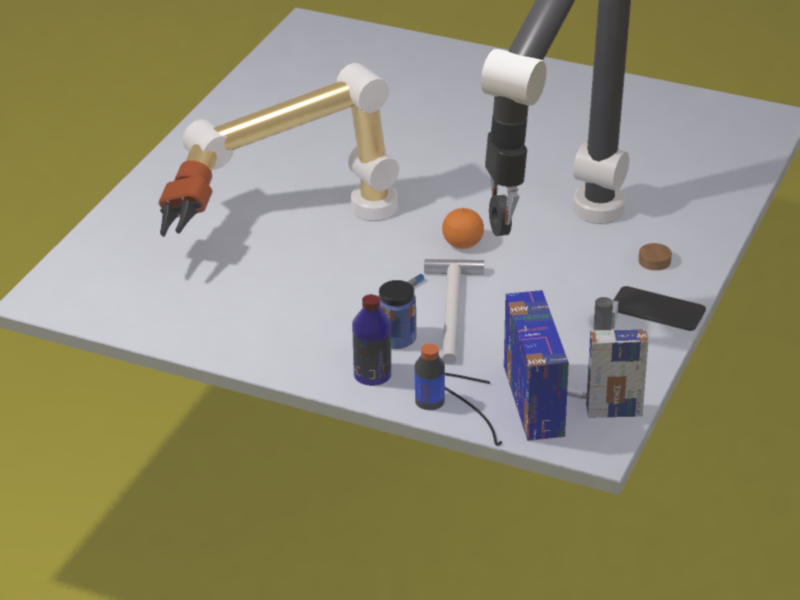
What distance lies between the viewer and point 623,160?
3786 mm

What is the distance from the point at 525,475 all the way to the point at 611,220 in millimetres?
736

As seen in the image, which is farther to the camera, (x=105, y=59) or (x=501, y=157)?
(x=105, y=59)

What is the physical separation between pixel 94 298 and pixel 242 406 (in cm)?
92.7

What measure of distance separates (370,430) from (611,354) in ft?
4.114

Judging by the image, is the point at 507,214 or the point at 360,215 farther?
the point at 360,215

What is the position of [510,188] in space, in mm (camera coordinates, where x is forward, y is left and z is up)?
(3339, -183, 185)

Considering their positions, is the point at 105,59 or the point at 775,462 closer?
the point at 775,462

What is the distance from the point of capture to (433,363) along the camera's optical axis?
333.4 cm

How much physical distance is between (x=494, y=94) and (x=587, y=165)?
0.541 meters

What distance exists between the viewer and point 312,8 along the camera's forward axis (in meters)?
6.062

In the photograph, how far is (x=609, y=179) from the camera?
12.360 feet

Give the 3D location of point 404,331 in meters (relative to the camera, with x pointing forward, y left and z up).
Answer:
(3.492, -0.008, -0.055)

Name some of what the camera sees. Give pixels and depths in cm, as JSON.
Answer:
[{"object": "box", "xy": [535, 365], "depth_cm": 322.2}]

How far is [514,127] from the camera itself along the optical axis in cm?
330.1

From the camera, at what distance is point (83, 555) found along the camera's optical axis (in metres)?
4.134

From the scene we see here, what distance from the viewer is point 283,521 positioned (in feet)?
13.818

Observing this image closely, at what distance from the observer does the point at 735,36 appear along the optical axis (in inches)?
232.05
